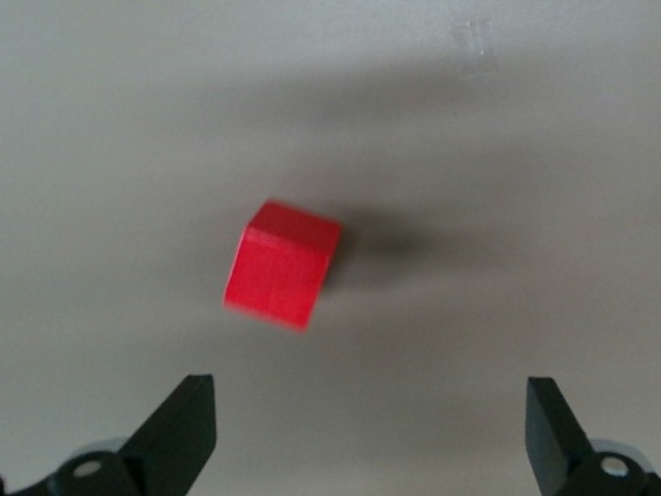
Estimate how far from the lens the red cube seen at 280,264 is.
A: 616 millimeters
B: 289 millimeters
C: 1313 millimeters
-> B
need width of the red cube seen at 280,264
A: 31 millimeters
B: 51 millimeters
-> B
